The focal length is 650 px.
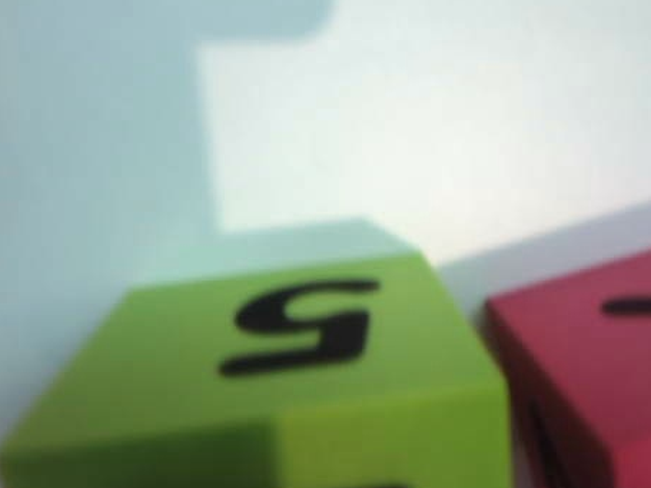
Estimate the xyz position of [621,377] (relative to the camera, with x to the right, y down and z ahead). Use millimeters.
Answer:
(36, 16, 76)

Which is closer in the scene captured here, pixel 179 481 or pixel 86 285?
pixel 179 481

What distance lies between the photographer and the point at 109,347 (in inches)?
3.40

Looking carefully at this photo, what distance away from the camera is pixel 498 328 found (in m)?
0.106

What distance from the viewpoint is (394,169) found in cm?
10.6

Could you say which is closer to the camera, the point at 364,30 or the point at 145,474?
the point at 145,474

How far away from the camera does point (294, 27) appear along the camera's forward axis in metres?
0.101

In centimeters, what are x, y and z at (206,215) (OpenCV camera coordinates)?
(-1.9, -0.5, 10.8)

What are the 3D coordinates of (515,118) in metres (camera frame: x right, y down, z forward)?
(0.031, -0.020, 0.105)

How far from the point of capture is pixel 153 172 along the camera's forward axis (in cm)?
10.6

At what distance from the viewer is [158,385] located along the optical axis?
0.239ft

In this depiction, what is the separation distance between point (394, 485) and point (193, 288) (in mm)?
54

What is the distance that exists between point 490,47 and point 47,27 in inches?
2.59

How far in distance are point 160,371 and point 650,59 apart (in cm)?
8.8

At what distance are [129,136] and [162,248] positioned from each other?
0.018 meters

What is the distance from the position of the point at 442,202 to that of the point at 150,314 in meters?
0.050

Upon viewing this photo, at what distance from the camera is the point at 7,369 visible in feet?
0.373

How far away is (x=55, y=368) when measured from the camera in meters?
0.114

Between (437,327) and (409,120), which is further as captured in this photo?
(409,120)

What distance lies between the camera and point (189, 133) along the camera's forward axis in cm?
10.4

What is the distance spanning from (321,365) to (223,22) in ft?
0.185
